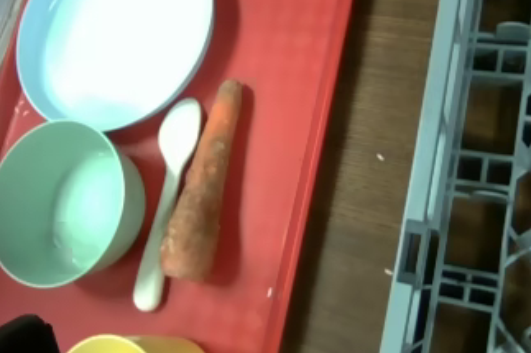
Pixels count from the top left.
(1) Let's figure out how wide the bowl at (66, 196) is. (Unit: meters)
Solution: approximately 0.111 meters
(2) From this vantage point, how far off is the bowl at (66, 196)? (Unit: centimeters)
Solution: approximately 41.6 centimeters
